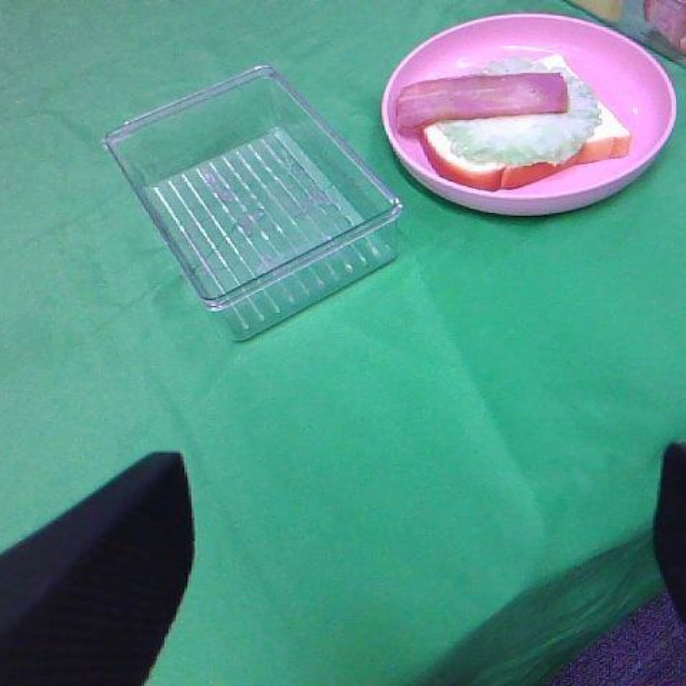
Q: Does dragging the plate at (x=622, y=72) rightward take it away from the middle of the image?
A: yes
Q: If a grasp were aimed at the exact centre of this view, on which side of the reddish bacon strip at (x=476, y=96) would the gripper close, left or right?
A: left
